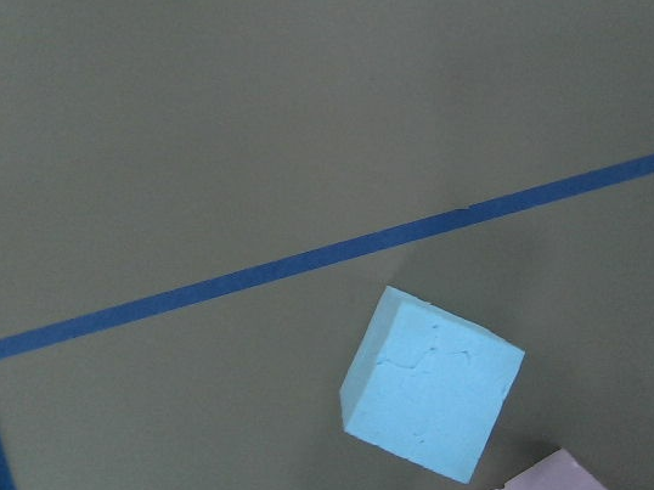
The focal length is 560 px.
Length of the straight line joining the spot at (519, 272) and the spot at (322, 50) (centimetres)? Reply in plain English.

As the crow flies, the spot at (519, 272) to the spot at (322, 50) is 15.4 cm.

How far away does the spot at (309, 110) sit from the point where this was shot (centimetres)? Reply in plain English.

The distance between the lens and the spot at (309, 110) is 28.8 cm.

Please compute the straight-line distance between the spot at (609, 95) and the spot at (530, 307). Answer in centimetres. Reply in plain English.

The segment joining the spot at (609, 95) and the spot at (530, 307) has a length of 11.8 cm.

What is the true 3D distance from the spot at (384, 315) to the spot at (309, 110) (centimetres)? Reply in plain English.

The spot at (309, 110) lies at a distance from the spot at (384, 315) of about 11.1 cm.

What distance is the spot at (609, 95) from the camera at (centimetres)? Reply in plain English.

Seen from the camera, the spot at (609, 95) lies at a depth of 29.0 cm.

Estimate how far from the lens the spot at (530, 307) is. Answer in centimetres. Reply in plain English.

The distance from the camera to the spot at (530, 307) is 29.4 cm.

Find the depth of the spot at (322, 50). Answer in centimetres. Reply in plain English.

The image puts the spot at (322, 50) at a depth of 28.7 cm.

Let me know the depth of the spot at (519, 272). Answer in centimetres. Reply in plain English.

The spot at (519, 272) sits 29.3 cm from the camera.

